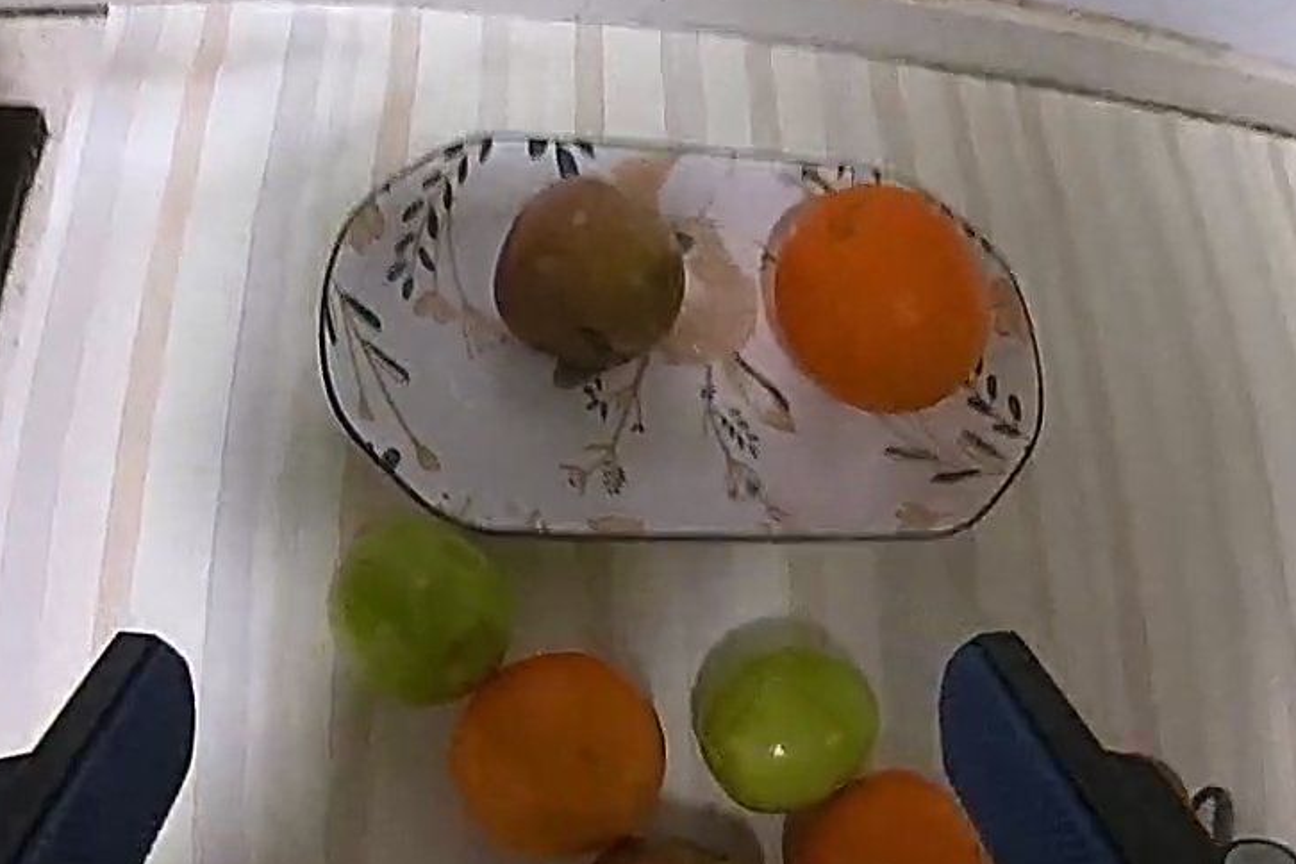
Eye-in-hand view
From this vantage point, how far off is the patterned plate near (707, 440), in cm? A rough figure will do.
40 centimetres
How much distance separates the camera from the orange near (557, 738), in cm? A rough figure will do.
31 centimetres
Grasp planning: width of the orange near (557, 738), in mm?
63 millimetres
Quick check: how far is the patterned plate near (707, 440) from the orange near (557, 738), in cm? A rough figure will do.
13 centimetres
